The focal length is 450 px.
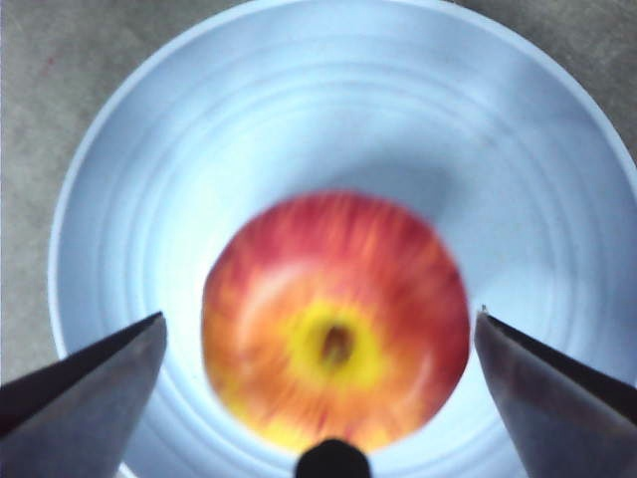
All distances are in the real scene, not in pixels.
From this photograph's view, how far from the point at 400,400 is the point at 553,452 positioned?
3.5 centimetres

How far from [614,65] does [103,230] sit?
7.30 inches

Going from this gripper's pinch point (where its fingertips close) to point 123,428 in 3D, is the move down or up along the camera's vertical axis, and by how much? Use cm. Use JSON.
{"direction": "down", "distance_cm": 1.8}

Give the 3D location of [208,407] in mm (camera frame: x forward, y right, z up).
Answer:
(178, -47, -67)

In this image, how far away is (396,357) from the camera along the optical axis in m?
0.113

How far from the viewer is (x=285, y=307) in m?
0.113

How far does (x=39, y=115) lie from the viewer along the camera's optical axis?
17.0 cm

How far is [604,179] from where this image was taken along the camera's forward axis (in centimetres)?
14.3

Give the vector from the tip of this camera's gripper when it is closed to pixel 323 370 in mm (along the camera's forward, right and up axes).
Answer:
(-19, -1, -8)

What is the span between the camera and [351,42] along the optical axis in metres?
0.146

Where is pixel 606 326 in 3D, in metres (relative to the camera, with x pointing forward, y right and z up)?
(0.155, 0.096, -0.030)

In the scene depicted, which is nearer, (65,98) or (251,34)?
(251,34)

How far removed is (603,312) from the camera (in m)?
0.155

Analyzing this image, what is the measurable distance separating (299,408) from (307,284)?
0.106 ft

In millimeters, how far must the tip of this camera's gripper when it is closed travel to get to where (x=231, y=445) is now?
81

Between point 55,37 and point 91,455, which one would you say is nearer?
point 91,455

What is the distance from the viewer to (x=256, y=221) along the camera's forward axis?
12.2 cm

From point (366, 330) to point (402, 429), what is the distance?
0.028 m

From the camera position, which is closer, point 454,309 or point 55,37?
point 454,309

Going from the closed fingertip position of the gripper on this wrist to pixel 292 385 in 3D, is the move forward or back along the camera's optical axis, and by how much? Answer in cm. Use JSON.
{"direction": "back", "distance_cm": 1.9}

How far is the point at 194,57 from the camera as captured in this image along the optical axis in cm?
14.1

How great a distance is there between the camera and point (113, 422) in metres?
0.100

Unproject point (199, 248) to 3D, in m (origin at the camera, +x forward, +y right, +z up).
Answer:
(0.172, -0.049, -0.004)

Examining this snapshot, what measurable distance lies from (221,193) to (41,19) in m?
0.091

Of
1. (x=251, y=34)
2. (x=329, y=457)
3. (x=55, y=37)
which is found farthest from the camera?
(x=55, y=37)

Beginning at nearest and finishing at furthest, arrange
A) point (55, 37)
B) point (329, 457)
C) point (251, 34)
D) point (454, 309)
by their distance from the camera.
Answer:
point (329, 457)
point (454, 309)
point (251, 34)
point (55, 37)

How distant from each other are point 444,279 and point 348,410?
4.2cm
